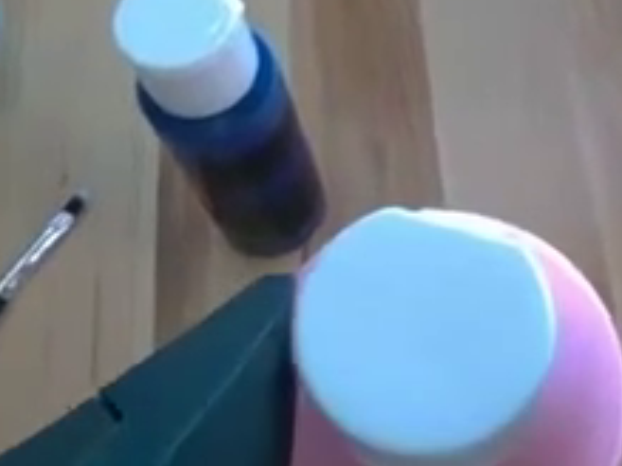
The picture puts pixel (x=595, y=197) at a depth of 0.267 meters.
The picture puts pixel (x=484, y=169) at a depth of 0.276 meters.
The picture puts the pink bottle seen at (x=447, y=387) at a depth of 0.091 meters.
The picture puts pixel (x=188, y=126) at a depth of 0.209 meters.
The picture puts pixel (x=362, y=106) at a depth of 0.292 meters.
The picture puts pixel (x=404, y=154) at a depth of 0.283 meters.
